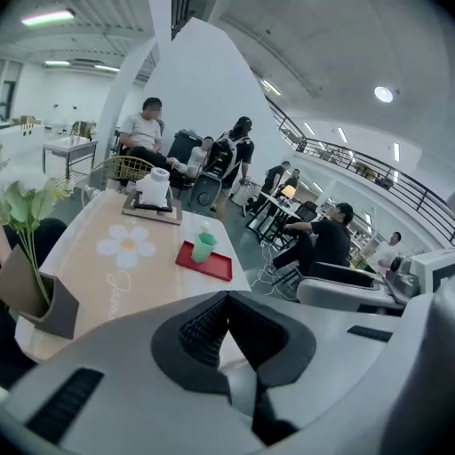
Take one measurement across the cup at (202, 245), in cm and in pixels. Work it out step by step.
Actual span ≈ 10.2 cm
Edge pixels: (194, 260), (210, 233)
Span in pixels = √((210 − 194)² + (260 − 233)²) = 31 px
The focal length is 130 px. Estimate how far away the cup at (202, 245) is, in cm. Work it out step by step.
Depth = focal length × actual span ÷ span in pixels = 130 × 10.2 ÷ 31 = 42.8 cm
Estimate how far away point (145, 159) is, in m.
1.161
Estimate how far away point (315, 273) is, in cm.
17.9
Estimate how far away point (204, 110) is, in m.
2.294
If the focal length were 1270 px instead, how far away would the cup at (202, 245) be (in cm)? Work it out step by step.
Depth = focal length × actual span ÷ span in pixels = 1270 × 10.2 ÷ 31 = 417.9 cm
